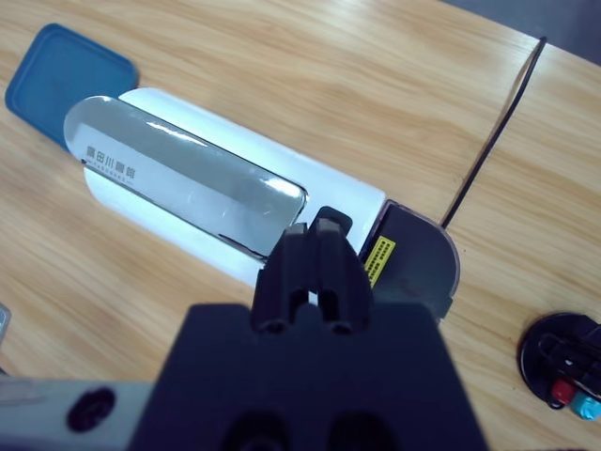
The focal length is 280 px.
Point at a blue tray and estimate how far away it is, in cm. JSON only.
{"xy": [61, 70], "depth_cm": 45.2}
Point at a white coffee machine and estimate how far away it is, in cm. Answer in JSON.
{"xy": [225, 216], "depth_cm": 16.2}
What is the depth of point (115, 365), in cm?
40.9
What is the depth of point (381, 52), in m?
0.384
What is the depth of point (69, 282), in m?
0.428
